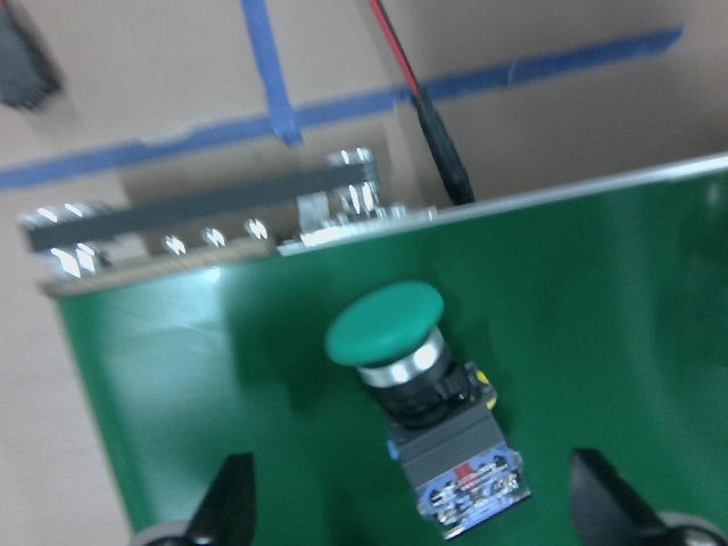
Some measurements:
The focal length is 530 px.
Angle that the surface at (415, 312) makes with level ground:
32°
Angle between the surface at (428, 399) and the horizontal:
7°
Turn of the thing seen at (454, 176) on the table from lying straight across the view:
64°
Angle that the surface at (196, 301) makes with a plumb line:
88°
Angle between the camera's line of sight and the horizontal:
78°
